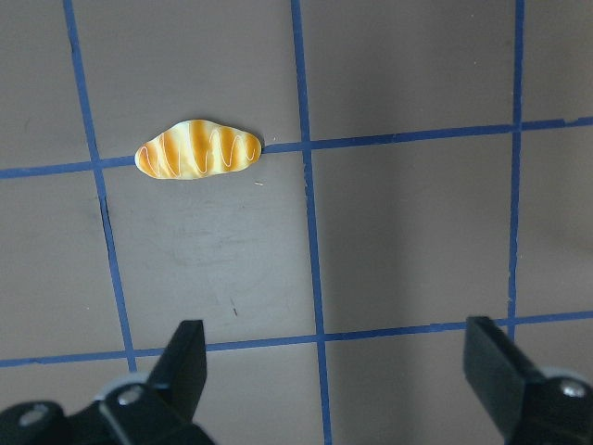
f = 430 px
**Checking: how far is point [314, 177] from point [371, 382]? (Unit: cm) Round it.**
Roughly 27 centimetres

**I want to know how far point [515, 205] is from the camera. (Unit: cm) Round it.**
Roughly 50 centimetres

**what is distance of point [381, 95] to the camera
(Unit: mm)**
Roughly 476 millimetres

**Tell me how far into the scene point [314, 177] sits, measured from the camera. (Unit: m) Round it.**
Roughly 0.49 metres

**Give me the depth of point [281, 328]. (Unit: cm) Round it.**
Roughly 54 centimetres

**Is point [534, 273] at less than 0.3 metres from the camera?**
No

